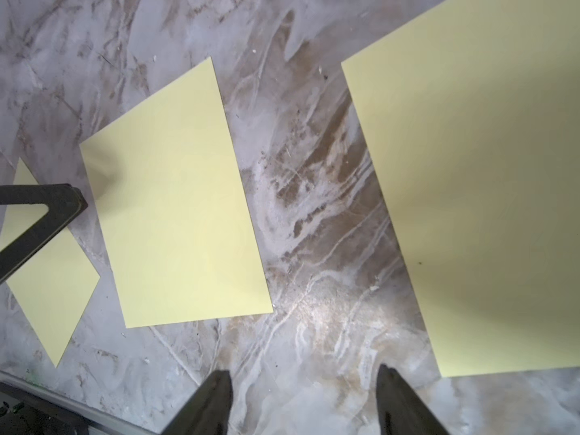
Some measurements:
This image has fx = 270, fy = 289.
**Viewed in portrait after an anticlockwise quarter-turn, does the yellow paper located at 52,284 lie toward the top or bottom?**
bottom

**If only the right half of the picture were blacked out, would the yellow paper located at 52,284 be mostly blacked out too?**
no

